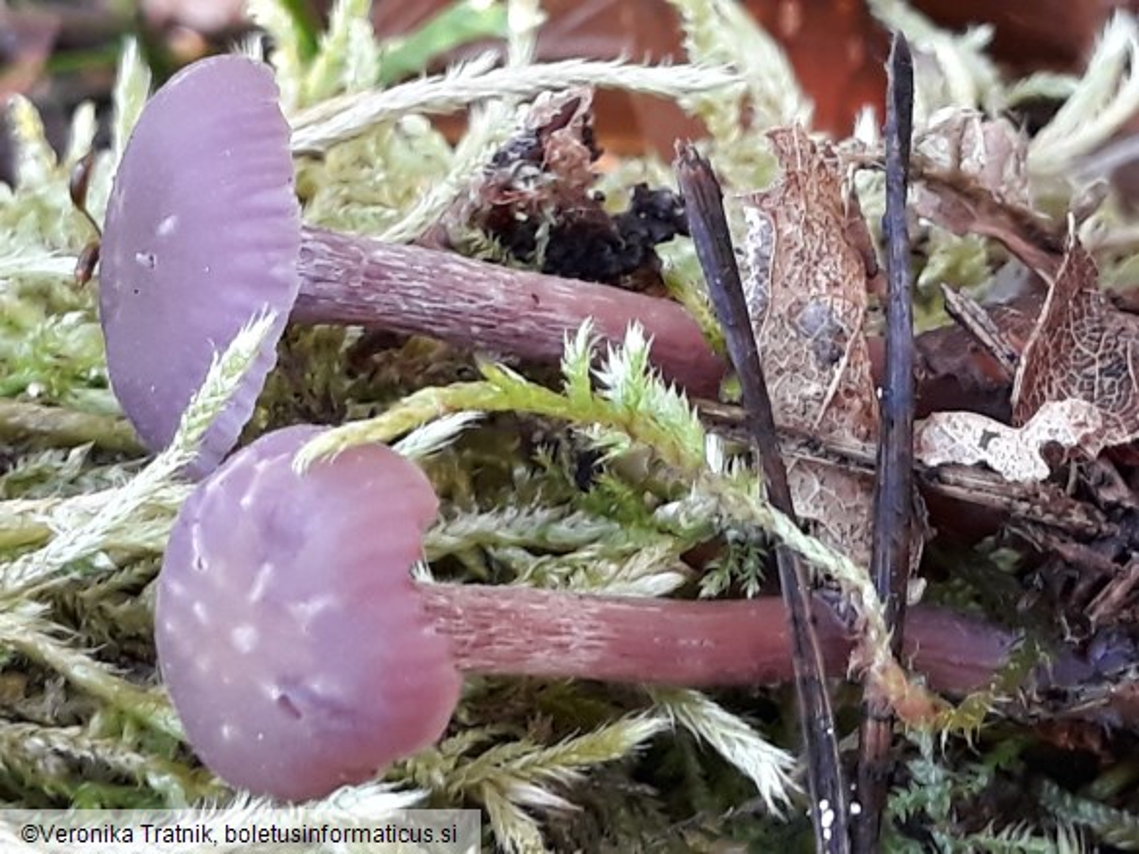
Give me the depth of the purple mushroom seen at (396, 648). Give it in centimetres. A rough figure will do. -> Approx. 11 cm.
Measure how far the spot at pixel (491, 712) and the purple mushroom seen at (396, 648) are from each other. Give it in centimetres. A rough figure will do. -> Approx. 2 cm.
What's the camera depth reading for the mushroom cap seen at (197, 248) (centimetres)? A rough figure will do. -> Approx. 12 cm.
